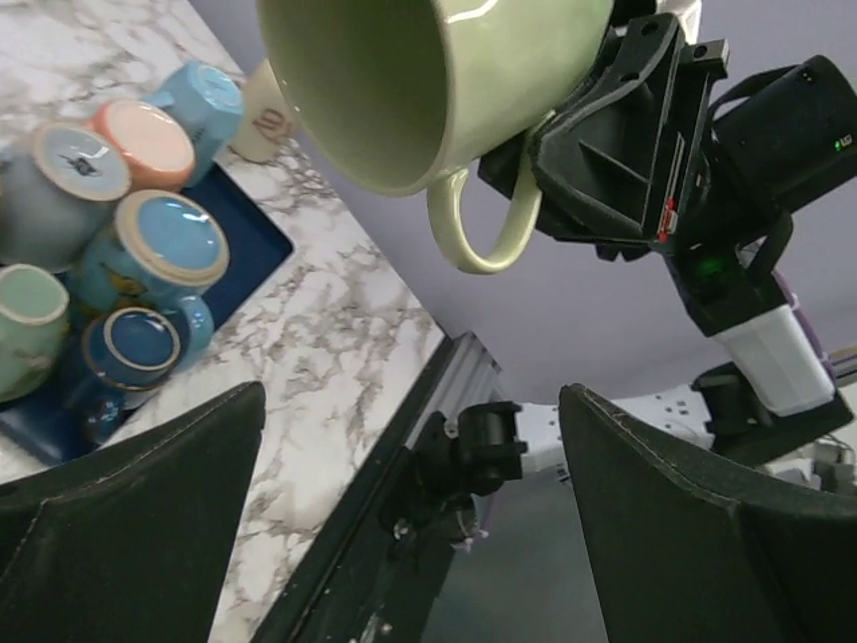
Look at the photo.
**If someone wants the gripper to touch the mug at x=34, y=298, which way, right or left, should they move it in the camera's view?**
left

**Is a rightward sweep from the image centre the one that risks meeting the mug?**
no

